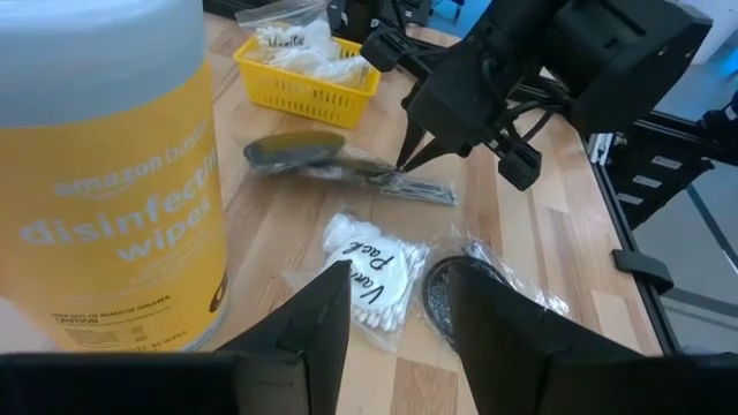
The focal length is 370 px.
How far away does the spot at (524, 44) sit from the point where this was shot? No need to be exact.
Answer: 252 millimeters
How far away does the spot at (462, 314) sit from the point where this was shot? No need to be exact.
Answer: 92 millimeters
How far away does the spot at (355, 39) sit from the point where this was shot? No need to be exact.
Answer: 541 millimeters
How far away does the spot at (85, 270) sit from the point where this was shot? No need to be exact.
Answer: 144 millimeters
